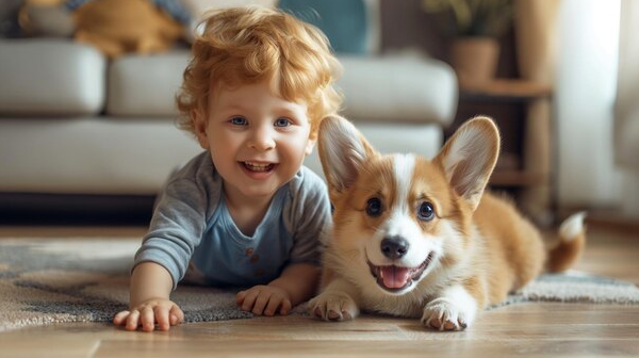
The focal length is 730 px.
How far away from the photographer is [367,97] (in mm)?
2547

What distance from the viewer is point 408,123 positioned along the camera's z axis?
8.55 ft

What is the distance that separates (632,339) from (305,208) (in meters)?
0.61

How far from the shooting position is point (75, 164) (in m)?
2.43

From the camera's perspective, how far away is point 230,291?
1.42m

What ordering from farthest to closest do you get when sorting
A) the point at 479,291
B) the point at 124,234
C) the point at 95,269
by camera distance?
the point at 124,234 → the point at 95,269 → the point at 479,291

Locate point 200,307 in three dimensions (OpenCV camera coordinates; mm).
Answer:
(-199, 215, 1221)

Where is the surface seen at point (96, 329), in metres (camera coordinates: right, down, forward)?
(-0.32, 0.22, 1.05)

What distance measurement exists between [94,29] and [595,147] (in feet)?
7.18

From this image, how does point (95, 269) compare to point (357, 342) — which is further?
point (95, 269)

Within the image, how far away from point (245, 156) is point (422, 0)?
2.66 m

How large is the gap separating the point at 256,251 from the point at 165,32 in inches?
70.4

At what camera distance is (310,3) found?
3.33 metres

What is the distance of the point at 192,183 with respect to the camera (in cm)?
134

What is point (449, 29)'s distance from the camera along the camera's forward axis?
3.69 m

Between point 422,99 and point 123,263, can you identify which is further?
point 422,99

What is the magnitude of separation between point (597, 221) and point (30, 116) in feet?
7.38

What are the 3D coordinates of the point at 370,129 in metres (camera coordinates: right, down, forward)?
(0.18, -0.17, 2.55)

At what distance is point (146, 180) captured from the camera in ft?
8.07

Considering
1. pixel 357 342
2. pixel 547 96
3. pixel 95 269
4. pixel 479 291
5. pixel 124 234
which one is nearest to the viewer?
pixel 357 342

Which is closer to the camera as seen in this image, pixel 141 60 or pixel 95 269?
pixel 95 269

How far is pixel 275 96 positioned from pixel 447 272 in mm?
419

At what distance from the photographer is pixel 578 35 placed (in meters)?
3.25
